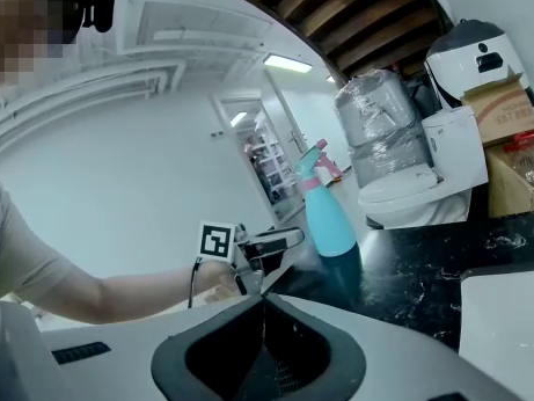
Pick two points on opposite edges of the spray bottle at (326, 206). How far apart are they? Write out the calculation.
Real span ~ 19.3 cm
Edges: (313, 147), (337, 255)
Span in the image = sqrt((337 - 313)**2 + (255 - 147)**2) = 111 px
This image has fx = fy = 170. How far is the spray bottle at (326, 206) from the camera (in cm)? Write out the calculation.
Distance = focal length * real span / span in the image = 170 * 19.3 / 111 = 29.6 cm
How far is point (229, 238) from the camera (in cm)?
28.9
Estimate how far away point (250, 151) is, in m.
4.374
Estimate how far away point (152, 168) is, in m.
1.582
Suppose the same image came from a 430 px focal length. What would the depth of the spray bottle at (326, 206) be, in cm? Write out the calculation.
Distance = focal length * real span / span in the image = 430 * 19.3 / 111 = 74.8 cm
